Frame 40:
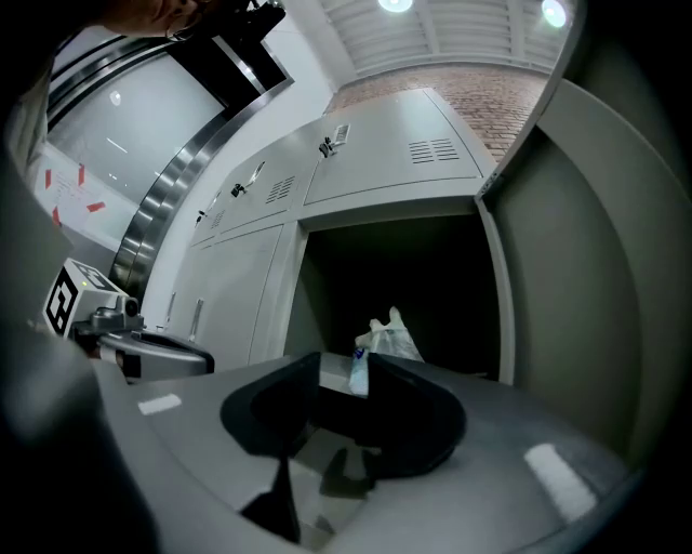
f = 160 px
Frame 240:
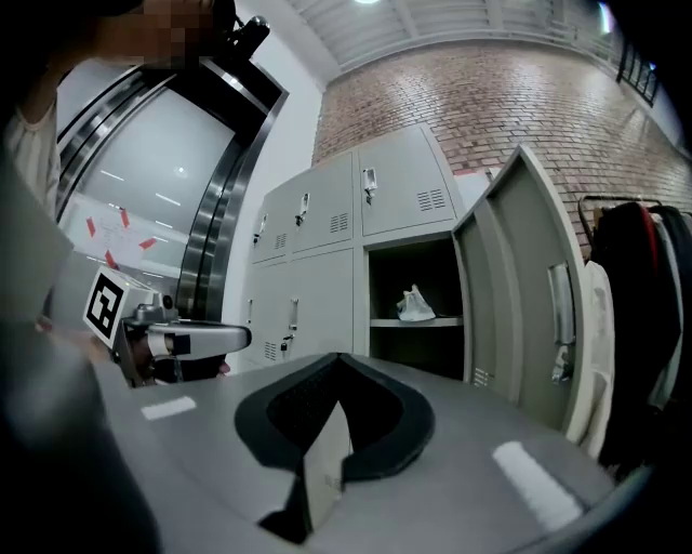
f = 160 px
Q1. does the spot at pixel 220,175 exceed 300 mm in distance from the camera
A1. Yes.

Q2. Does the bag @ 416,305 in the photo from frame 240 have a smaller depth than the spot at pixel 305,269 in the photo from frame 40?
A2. No.

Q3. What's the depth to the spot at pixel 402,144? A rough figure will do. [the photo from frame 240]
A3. Approximately 481 mm.

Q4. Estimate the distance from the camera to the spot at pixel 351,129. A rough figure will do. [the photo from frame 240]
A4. Approximately 1232 mm.

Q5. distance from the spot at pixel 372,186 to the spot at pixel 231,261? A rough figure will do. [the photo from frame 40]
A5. Approximately 290 mm.

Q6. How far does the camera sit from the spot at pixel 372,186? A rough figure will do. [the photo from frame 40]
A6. Approximately 210 mm.

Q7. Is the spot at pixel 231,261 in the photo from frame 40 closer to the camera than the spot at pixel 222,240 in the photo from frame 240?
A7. Yes.

